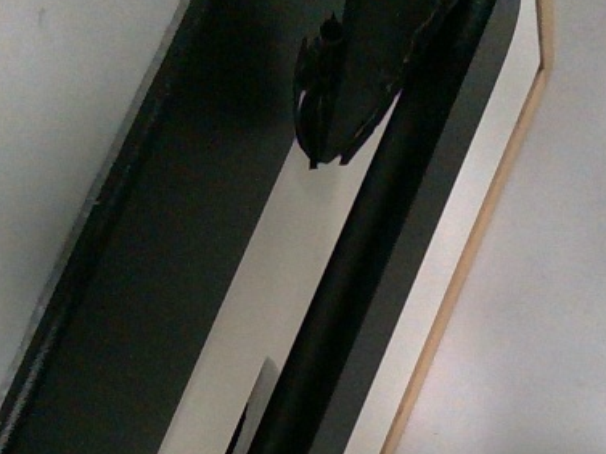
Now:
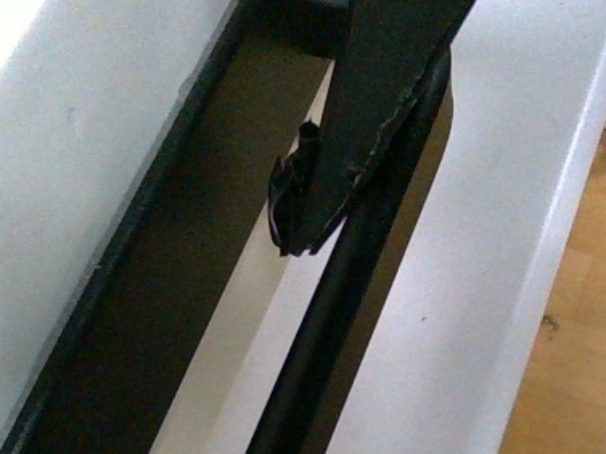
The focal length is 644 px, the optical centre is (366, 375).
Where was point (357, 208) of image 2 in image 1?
moved
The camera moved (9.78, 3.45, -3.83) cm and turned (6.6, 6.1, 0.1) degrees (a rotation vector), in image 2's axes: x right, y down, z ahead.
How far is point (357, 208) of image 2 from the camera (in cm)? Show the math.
Match in image 1: it moved, so can't triangulate
Estimated depth ≈ 9.5 cm
